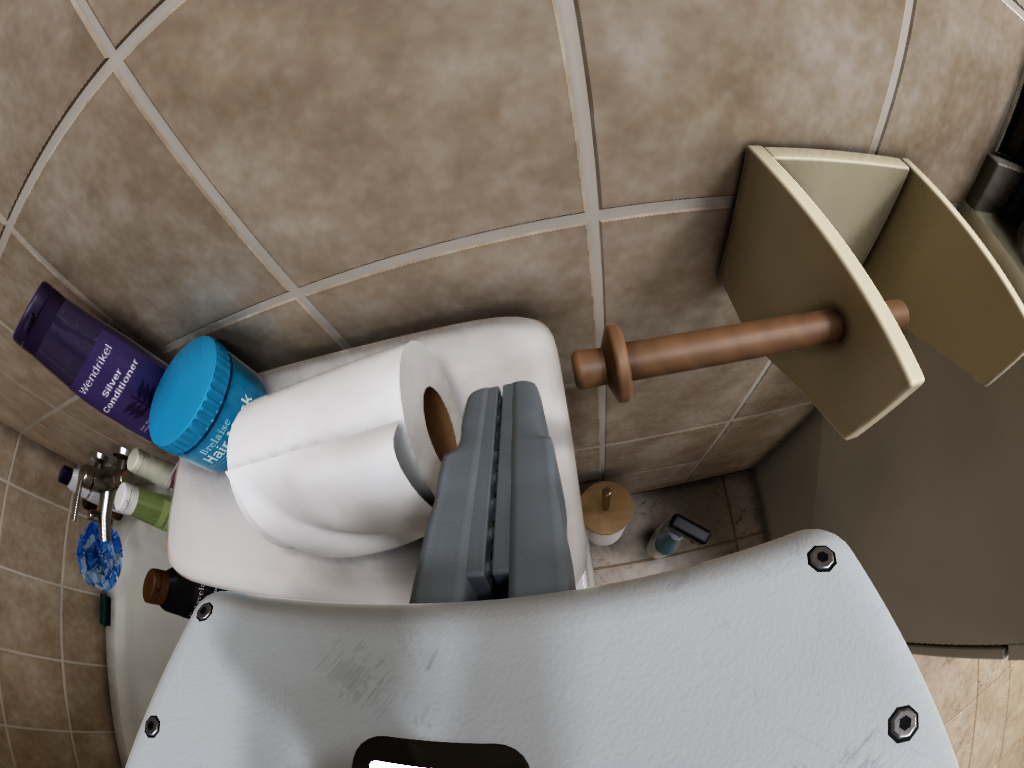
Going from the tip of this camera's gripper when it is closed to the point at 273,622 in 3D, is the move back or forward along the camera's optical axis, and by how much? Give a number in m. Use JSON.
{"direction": "back", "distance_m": 0.102}

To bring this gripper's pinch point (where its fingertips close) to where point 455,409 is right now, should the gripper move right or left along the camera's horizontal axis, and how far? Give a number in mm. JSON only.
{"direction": "left", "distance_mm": 30}

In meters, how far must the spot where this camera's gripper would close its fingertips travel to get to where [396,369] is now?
0.045

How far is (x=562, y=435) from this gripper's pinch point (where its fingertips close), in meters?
0.081

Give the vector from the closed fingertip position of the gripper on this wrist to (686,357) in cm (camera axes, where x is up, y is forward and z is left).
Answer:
(1.1, -1.1, -6.5)

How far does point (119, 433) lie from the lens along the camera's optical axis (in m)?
0.413

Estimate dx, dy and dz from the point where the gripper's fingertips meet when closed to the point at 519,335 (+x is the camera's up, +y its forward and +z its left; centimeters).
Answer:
(3.2, 10.3, -0.6)

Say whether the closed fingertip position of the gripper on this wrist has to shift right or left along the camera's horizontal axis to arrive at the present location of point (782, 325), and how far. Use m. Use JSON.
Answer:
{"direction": "right", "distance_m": 0.107}

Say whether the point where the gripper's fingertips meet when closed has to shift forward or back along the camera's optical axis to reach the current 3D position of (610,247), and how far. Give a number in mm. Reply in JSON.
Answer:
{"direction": "forward", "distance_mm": 86}

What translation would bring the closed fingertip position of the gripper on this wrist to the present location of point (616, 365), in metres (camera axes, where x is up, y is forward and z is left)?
(0.007, -0.014, -0.037)

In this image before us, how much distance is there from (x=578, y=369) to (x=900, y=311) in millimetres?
160

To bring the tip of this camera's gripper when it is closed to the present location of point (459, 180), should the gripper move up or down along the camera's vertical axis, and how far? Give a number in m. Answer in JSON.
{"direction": "up", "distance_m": 0.106}

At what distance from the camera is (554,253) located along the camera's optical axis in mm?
235

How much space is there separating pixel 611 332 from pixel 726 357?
0.047 metres

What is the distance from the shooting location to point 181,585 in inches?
13.83

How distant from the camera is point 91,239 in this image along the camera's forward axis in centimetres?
14.8

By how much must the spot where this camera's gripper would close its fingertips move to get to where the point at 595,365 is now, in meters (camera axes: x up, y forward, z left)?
(0.008, -0.006, -0.031)

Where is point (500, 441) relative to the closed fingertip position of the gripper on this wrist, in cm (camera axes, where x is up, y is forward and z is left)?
(-1.3, -4.9, 0.2)

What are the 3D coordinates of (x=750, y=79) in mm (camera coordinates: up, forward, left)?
(149, 128, -117)
